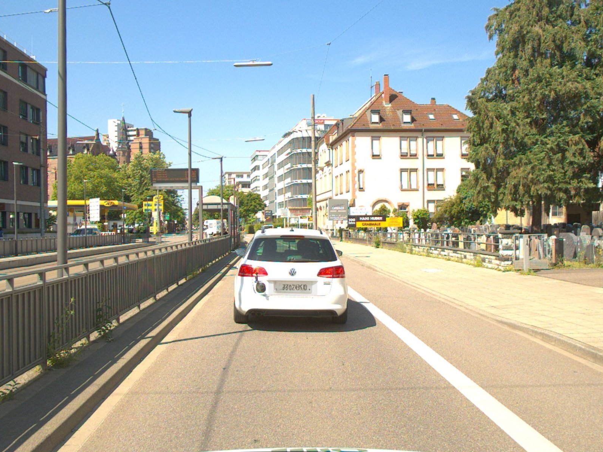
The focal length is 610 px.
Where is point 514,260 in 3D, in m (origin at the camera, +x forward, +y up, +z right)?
(18.50, -0.98, 6.42)

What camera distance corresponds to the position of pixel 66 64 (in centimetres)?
678

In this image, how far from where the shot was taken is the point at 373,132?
66.3 m

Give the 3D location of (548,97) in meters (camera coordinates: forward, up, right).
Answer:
(25.95, 5.19, 10.42)

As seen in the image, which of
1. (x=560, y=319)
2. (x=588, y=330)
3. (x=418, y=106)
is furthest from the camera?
(x=418, y=106)

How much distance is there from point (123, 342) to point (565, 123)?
2468 cm

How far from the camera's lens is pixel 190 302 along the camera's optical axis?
1119 centimetres

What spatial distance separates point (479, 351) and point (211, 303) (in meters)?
5.73

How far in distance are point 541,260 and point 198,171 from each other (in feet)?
37.8

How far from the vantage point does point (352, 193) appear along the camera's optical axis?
66536mm

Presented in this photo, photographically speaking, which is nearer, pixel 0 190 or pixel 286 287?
pixel 286 287

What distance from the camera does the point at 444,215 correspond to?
199 feet

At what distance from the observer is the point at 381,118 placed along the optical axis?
221ft

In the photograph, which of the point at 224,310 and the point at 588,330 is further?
the point at 224,310

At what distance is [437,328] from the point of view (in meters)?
9.21

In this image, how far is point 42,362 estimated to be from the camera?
18.8ft

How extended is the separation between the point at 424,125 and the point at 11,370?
65.0 metres

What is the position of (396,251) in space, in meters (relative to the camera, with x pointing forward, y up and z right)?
(31.01, -1.25, 4.82)

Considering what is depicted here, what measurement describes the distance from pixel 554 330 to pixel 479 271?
33.3 feet

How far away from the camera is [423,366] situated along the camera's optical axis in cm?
677

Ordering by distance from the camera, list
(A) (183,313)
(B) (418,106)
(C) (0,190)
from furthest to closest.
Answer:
(B) (418,106) → (C) (0,190) → (A) (183,313)

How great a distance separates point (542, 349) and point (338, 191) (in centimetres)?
6663

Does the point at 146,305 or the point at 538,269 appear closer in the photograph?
the point at 146,305
